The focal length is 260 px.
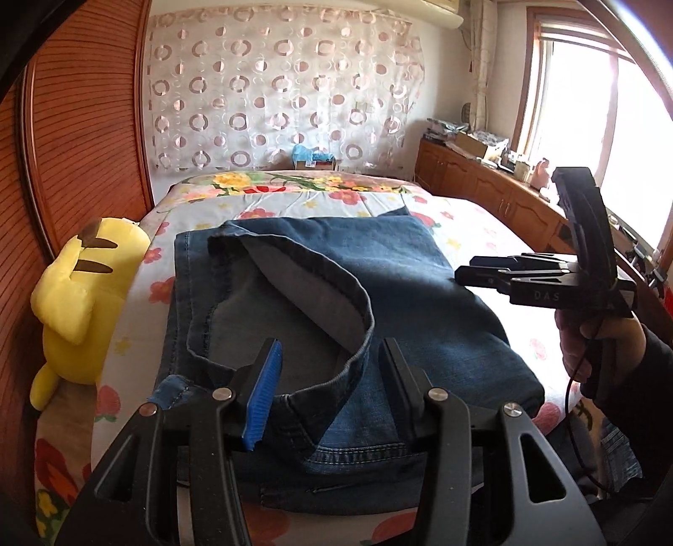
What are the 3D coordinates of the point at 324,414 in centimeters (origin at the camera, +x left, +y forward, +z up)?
(0.2, 10.4, -5.7)

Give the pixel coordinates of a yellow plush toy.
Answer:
(80, 311)

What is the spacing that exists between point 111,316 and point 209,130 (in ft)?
5.947

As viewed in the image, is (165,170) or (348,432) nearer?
(348,432)

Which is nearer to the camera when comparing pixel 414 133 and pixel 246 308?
pixel 246 308

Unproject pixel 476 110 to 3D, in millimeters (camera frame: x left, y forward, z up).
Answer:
(-1197, 1531, 1410)

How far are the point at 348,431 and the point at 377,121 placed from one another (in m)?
2.214

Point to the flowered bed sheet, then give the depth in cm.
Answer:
(475, 219), 48.0 cm

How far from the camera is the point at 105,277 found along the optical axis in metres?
0.371

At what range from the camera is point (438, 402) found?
2.68 inches

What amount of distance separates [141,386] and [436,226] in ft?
1.503

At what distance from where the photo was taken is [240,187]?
1.116 m

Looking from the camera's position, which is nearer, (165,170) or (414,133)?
(165,170)

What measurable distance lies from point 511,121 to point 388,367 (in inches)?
89.54

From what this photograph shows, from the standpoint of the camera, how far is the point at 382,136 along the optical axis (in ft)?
6.199

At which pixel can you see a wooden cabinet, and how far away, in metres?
(496, 189), 1.344 metres

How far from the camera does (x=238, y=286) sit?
19.2 cm

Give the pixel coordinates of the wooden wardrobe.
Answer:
[75, 147]

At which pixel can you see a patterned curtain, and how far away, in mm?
(286,92), 1547 mm

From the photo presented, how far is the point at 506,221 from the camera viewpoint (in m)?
1.320

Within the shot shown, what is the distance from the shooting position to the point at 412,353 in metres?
0.160

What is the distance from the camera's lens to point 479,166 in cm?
144.7
